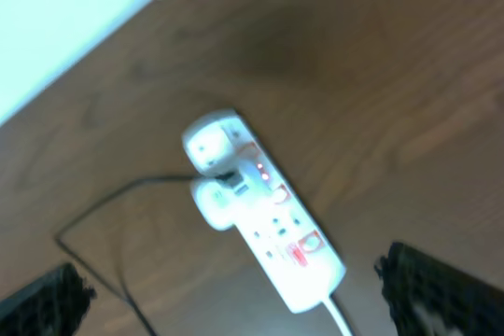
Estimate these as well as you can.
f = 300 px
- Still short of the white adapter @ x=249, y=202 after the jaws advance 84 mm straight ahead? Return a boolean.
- true
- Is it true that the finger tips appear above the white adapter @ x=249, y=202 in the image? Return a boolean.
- false
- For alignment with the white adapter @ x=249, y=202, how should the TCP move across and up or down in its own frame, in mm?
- right by 25 mm and down by 72 mm
